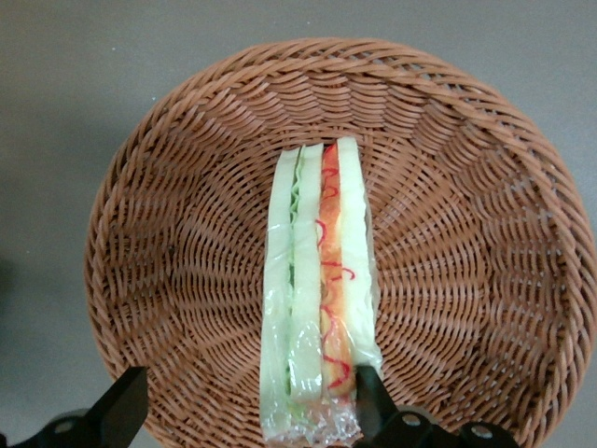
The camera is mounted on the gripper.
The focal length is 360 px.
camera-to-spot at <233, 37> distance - 9.3 in.
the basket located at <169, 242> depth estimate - 10.0 in.
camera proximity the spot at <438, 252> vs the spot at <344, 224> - The spot at <344, 224>.
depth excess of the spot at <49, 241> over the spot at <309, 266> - 4.8 in.
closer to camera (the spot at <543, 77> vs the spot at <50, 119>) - The spot at <543, 77>.
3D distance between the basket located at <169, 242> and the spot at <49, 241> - 4.3 in.
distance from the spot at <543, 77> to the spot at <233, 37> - 7.6 in.
